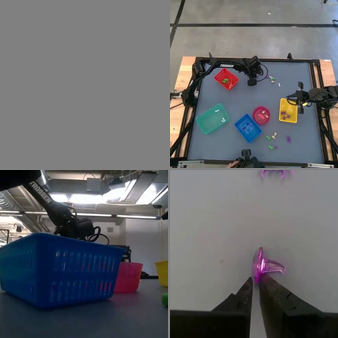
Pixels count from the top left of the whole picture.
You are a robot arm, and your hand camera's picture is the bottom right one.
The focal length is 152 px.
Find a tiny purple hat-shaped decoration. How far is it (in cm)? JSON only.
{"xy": [266, 265], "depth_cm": 10.3}
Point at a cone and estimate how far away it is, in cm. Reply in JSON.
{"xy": [275, 267], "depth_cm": 10.3}
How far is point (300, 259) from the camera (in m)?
0.101
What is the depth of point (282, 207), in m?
0.104
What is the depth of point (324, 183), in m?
0.100
